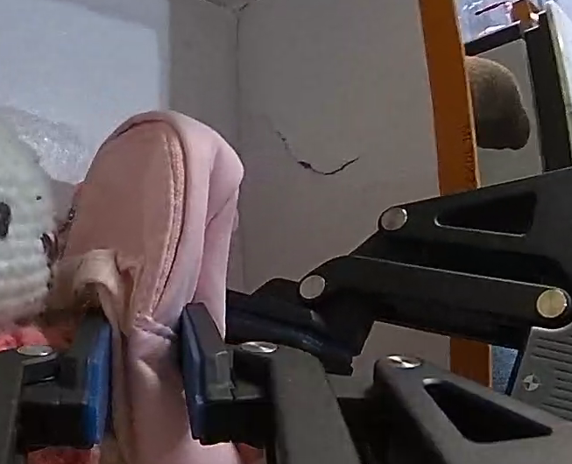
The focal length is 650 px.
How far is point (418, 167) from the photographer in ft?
0.721

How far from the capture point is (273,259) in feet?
0.846

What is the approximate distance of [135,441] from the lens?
0.132m

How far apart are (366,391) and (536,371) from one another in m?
0.060

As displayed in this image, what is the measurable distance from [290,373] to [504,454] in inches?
1.43

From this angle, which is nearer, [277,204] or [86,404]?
[86,404]

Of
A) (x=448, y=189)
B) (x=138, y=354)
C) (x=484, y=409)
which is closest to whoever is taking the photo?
(x=484, y=409)

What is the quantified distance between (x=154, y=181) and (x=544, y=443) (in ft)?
0.315

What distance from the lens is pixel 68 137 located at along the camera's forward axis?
206 millimetres

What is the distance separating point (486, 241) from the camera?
0.547 ft

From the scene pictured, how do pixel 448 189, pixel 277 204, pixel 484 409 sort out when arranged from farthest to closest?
pixel 277 204, pixel 448 189, pixel 484 409

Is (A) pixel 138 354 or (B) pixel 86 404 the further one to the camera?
(A) pixel 138 354

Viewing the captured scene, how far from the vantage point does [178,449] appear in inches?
5.26

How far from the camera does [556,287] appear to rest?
153 mm

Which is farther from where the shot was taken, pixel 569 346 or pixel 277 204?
pixel 277 204

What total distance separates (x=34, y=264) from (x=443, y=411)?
0.096 meters

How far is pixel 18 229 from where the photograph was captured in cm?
14.0

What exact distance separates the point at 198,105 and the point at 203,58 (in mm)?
21

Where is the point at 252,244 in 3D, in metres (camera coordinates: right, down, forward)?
(-0.013, 0.005, 0.266)

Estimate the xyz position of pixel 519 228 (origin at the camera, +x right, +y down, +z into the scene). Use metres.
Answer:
(0.064, 0.000, 0.170)

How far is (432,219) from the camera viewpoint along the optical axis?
182 millimetres

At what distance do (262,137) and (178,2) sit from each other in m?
0.066

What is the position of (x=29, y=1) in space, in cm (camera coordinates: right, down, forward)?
(-8.7, -8.1, 20.5)
